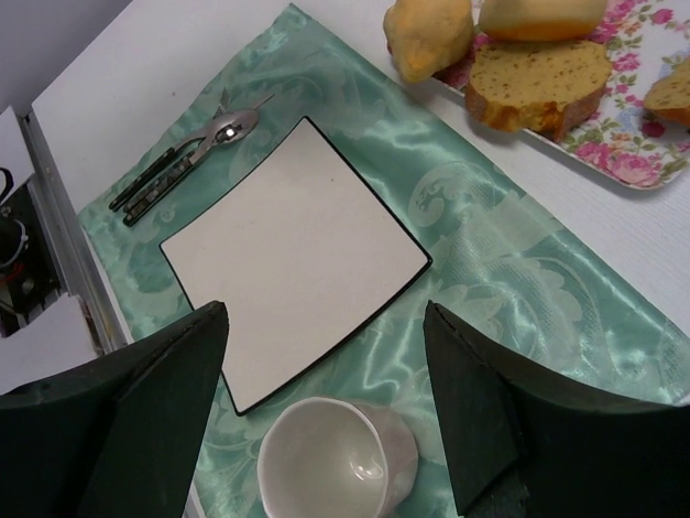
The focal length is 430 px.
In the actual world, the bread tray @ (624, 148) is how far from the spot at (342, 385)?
0.297 meters

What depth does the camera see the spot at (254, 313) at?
0.407 meters

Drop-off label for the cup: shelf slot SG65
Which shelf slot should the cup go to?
The cup should go to shelf slot SG65.

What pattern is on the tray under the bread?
It has a pattern of pink flowers with green leaves on a white background.

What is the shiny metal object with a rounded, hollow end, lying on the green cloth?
A spoon

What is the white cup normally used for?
Holding drinks

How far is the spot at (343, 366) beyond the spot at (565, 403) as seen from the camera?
0.298 meters

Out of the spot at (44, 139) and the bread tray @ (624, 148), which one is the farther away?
The spot at (44, 139)

